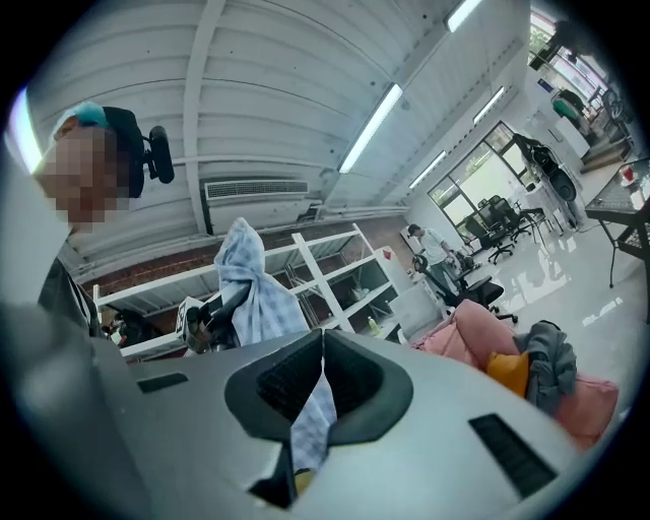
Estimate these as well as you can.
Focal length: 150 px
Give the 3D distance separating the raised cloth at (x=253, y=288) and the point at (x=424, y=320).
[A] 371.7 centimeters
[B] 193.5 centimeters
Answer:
B
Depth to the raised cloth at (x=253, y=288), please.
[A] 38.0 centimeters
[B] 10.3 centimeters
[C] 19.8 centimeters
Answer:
C
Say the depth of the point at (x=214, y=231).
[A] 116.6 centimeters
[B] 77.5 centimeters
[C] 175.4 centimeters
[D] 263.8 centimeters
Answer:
C
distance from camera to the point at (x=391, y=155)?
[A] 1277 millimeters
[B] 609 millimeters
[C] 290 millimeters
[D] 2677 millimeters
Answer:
D
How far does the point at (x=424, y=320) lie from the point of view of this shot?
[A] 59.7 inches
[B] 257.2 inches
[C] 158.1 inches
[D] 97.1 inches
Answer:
A
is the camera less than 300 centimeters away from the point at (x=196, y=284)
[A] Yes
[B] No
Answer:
A
